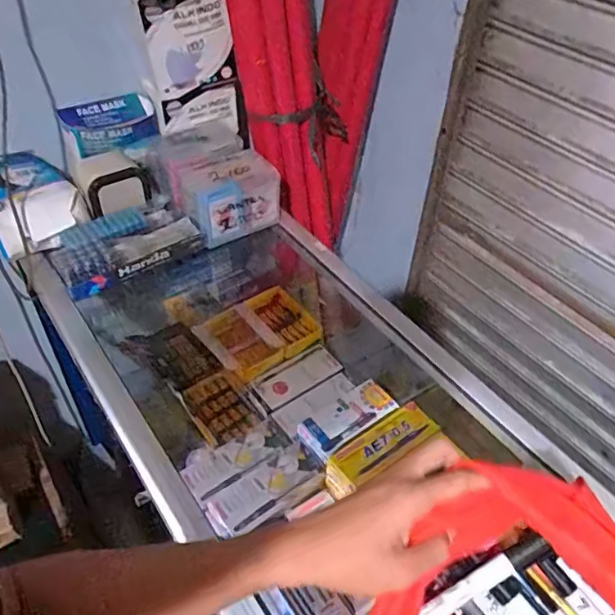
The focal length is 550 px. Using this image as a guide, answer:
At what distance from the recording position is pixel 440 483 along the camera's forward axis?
1.260ft

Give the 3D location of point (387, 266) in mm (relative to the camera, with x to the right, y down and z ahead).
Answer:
(214, -111, 1465)

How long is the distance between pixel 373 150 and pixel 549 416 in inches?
27.66

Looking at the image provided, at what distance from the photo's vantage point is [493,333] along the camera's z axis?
111.3 cm

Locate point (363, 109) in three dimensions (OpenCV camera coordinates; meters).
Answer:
(0.105, -0.371, 1.031)

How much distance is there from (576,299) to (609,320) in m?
0.064

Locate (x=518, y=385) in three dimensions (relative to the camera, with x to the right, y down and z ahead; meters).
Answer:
(0.430, 0.159, 1.101)

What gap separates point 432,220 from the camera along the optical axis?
1077mm

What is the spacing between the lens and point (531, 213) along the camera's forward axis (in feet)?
2.967

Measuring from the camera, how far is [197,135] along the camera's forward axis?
0.831 metres

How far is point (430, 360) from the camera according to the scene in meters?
0.658

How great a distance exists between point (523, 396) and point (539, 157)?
48.1 centimetres

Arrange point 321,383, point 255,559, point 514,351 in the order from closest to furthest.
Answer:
point 255,559, point 321,383, point 514,351

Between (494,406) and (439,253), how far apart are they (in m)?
0.534

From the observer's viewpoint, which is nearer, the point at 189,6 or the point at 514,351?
the point at 189,6

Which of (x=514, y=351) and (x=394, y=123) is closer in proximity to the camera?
(x=514, y=351)

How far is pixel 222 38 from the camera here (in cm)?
79.0

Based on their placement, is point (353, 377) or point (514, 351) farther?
point (514, 351)

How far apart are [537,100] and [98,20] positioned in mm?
645

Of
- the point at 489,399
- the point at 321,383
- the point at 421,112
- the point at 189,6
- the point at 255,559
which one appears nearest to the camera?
the point at 255,559

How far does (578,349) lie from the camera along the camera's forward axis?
967 millimetres

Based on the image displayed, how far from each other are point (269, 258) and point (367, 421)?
0.366m

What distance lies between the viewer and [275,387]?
0.861 meters
